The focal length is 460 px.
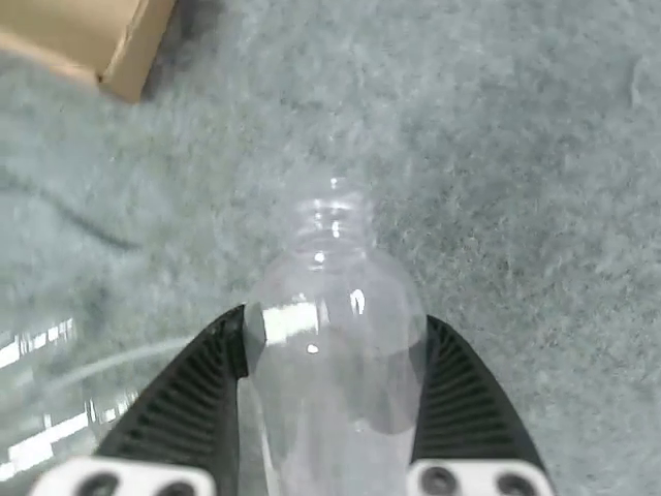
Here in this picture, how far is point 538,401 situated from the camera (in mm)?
280

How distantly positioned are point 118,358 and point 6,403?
0.197ft

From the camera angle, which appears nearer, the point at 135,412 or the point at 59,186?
the point at 135,412

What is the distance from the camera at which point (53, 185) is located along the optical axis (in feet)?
0.760

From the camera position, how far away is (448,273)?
264 millimetres

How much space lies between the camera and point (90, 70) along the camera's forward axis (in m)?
0.176

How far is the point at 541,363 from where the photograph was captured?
0.910 feet

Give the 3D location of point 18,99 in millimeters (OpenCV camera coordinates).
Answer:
(-156, -72, 225)

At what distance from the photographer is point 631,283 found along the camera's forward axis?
0.279 metres

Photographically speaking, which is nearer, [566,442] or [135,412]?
[135,412]

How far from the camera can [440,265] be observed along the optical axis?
26.3 cm

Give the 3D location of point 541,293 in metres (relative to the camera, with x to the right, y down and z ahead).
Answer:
(0.118, 0.026, 0.272)

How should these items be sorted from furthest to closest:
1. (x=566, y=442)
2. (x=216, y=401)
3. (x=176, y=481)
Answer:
1. (x=566, y=442)
2. (x=216, y=401)
3. (x=176, y=481)

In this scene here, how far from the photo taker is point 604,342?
0.281 meters

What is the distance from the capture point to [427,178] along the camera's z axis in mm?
256

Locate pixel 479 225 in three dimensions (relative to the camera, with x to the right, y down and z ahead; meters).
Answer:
(0.079, -0.013, 0.263)

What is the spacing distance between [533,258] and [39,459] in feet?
0.950

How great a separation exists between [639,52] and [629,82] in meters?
0.018

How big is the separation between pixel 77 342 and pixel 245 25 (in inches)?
7.19

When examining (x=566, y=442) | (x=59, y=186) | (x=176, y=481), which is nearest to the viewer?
(x=176, y=481)

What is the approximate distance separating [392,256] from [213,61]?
13.8 centimetres

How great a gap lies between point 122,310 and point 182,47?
0.137m
